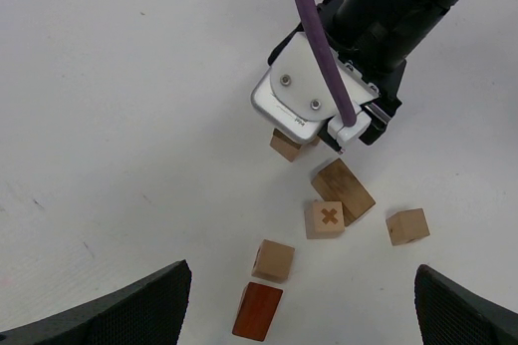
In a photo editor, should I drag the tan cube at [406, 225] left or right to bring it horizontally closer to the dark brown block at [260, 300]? left
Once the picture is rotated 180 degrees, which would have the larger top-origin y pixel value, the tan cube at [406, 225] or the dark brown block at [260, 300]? the tan cube
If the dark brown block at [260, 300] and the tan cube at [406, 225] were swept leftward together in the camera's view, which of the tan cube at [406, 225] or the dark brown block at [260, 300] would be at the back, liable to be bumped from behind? the tan cube
